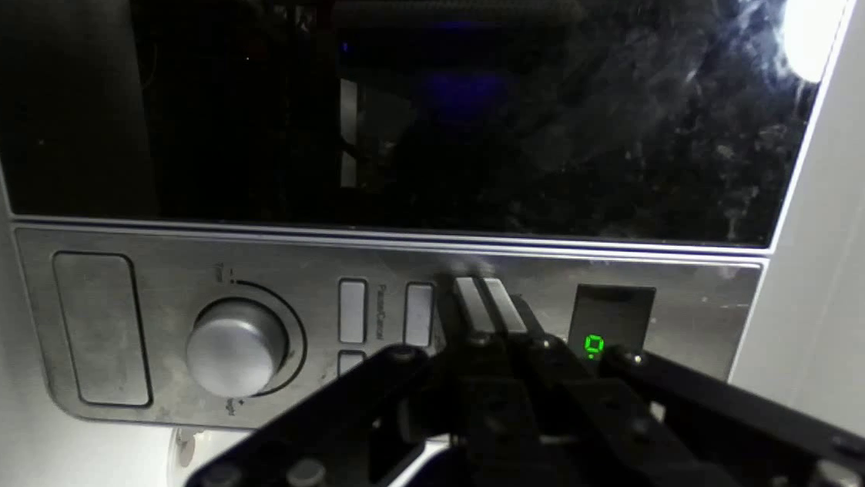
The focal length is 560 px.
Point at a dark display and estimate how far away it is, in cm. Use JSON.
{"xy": [611, 310], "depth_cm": 18.3}
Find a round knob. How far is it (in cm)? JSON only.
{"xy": [236, 350], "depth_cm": 18.4}
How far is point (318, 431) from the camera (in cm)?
9.5
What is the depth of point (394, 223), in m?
0.178
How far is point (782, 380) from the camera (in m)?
0.727
